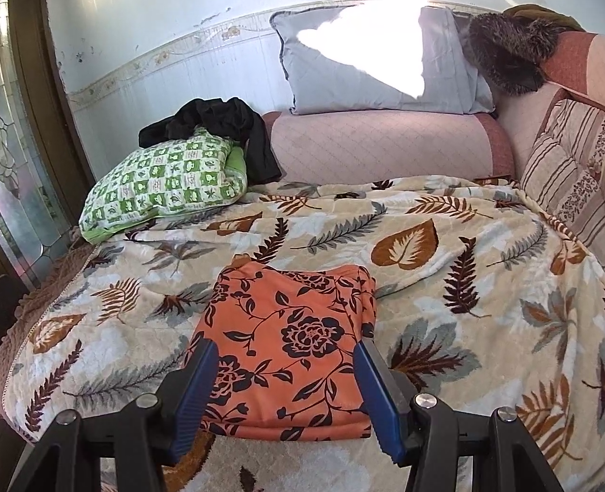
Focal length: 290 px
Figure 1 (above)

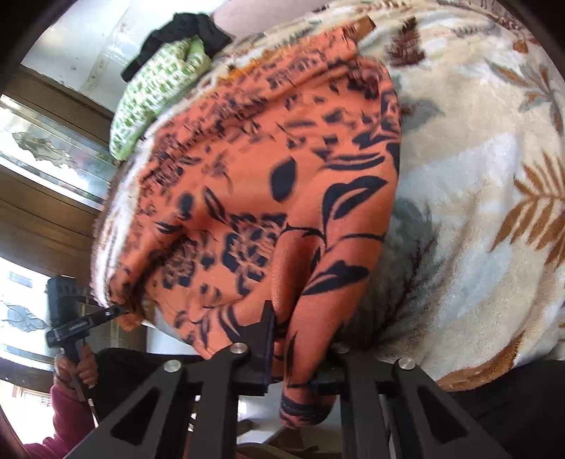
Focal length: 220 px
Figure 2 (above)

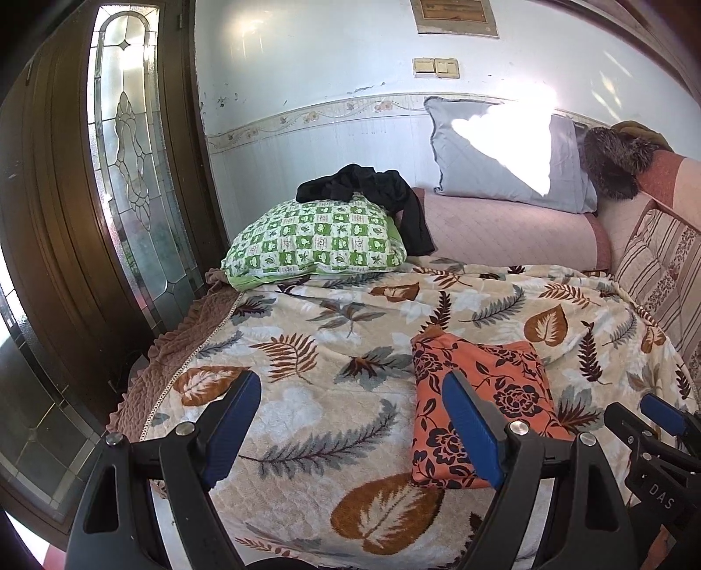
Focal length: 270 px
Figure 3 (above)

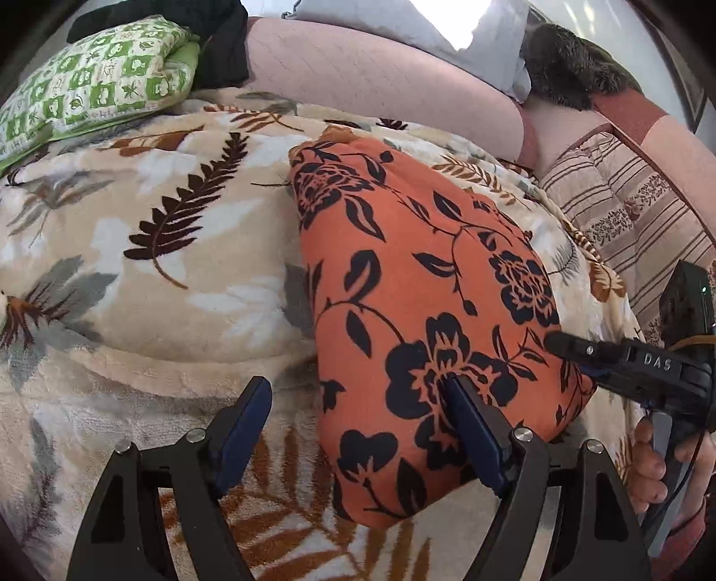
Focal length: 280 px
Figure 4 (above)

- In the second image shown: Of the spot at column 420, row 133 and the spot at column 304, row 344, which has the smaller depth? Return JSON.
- {"estimate": "spot at column 304, row 344"}
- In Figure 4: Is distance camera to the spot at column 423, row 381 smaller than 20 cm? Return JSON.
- {"estimate": true}
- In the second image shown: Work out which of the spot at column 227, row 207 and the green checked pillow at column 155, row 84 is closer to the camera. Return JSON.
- {"estimate": "spot at column 227, row 207"}
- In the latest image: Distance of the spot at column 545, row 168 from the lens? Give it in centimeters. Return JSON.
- {"estimate_cm": 52.5}
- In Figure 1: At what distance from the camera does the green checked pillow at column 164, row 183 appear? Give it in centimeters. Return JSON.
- {"estimate_cm": 66.6}
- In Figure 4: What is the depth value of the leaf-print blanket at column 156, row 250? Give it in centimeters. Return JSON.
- {"estimate_cm": 16.2}
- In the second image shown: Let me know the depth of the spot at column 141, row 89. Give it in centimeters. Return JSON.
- {"estimate_cm": 42.5}
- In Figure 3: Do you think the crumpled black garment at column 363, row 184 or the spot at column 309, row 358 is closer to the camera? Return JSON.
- {"estimate": "spot at column 309, row 358"}
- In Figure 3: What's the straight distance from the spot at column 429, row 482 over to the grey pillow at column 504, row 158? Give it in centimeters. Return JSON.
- {"estimate_cm": 92.3}
